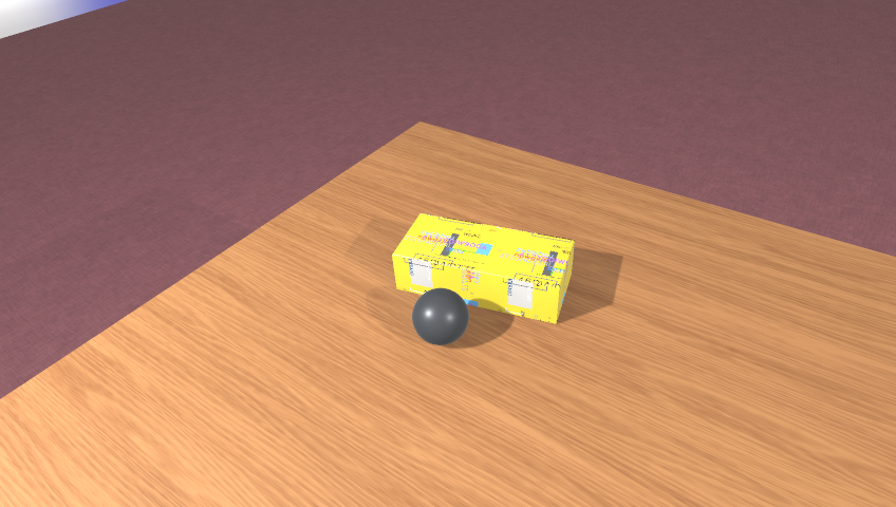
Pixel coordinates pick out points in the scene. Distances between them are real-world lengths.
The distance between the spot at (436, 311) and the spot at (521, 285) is 7 cm.
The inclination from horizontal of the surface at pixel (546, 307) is 90°.
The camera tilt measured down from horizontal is 39°.
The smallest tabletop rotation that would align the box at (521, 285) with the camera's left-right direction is 20°.
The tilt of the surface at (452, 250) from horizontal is 0°.
